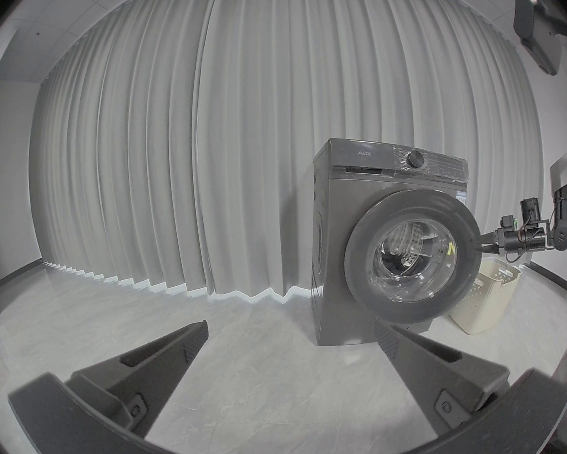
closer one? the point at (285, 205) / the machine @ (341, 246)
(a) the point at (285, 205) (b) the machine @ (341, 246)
(b) the machine @ (341, 246)

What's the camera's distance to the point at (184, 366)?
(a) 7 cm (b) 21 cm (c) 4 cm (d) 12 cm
(a) 7 cm

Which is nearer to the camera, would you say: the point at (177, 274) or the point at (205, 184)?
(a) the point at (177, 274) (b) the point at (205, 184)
(b) the point at (205, 184)

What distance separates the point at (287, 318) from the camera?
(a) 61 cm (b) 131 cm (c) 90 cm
(c) 90 cm

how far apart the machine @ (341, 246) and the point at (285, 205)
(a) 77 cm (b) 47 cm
(b) 47 cm

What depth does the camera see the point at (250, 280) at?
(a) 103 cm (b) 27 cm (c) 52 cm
(a) 103 cm

